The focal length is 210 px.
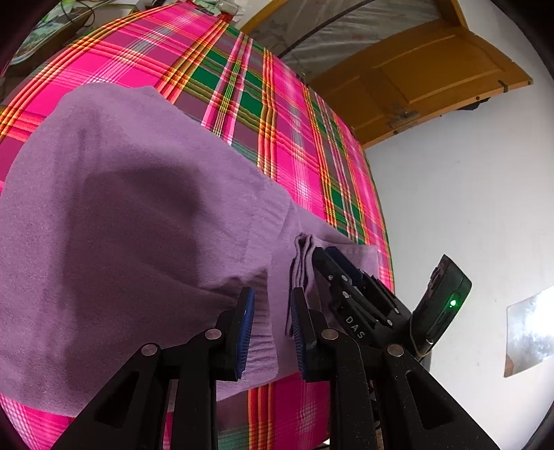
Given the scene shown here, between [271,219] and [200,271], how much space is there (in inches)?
2.69

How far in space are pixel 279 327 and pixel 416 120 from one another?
3.832ft

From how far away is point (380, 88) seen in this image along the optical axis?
98.7 centimetres

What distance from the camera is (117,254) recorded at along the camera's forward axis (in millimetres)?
90

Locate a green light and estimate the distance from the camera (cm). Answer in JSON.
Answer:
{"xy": [453, 302], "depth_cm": 11.5}

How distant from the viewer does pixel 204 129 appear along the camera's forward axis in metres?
0.144

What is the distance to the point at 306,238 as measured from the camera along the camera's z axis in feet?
0.716

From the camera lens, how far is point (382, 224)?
54.5 centimetres

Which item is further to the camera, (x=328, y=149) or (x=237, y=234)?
(x=328, y=149)

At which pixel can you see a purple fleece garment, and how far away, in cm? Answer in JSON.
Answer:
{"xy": [139, 208], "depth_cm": 10.3}

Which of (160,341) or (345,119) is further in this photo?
(345,119)

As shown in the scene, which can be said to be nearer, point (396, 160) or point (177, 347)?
point (177, 347)

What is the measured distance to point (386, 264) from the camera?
0.470m

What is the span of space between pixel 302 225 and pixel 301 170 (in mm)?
110

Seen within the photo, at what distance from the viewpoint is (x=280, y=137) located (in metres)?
0.284

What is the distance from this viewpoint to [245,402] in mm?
137

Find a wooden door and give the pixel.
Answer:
(433,80)

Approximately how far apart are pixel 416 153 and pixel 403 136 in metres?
0.159

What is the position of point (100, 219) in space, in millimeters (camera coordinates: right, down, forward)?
(-95, -9, 86)

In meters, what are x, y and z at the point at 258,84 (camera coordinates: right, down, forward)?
(-0.028, -0.257, 0.292)
